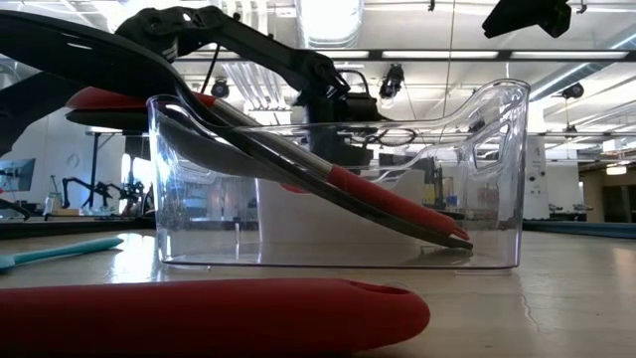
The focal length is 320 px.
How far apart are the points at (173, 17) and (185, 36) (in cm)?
7.2
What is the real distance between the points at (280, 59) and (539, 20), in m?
0.365
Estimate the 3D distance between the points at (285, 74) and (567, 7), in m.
0.409
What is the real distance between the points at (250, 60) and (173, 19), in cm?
13.0
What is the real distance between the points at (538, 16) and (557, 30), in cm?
6.1
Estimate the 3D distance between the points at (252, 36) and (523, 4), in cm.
37.3
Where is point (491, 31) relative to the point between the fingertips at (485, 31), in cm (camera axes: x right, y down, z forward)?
0.9, -0.1, 0.3
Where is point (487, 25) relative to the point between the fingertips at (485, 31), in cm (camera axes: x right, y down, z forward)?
-0.4, -0.2, -1.2
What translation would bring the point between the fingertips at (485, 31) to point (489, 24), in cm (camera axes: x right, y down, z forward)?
-0.2, -0.3, -1.4
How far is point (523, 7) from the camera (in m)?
0.394
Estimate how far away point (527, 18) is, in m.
0.420
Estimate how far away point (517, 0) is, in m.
0.399
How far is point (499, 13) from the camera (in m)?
0.413
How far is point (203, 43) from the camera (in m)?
0.523
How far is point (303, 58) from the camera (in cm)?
53.3
